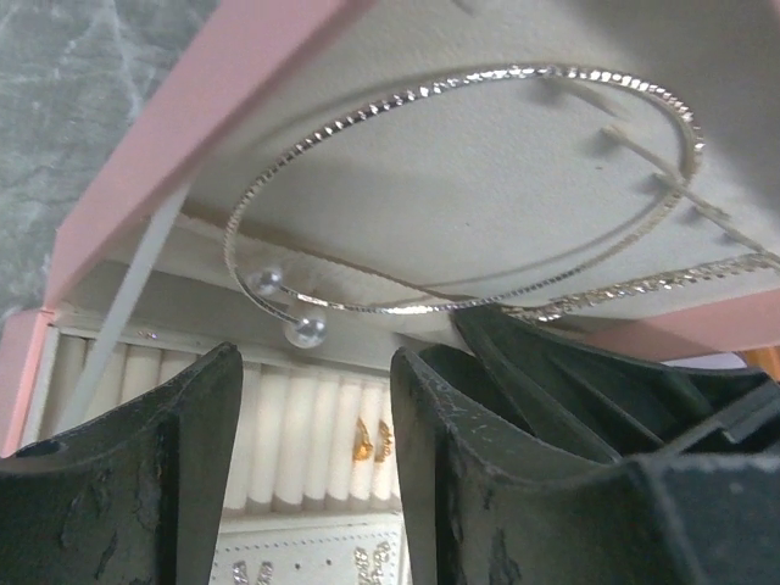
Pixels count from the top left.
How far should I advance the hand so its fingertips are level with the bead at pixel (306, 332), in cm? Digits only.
2.2
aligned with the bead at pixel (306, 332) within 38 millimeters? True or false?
True.
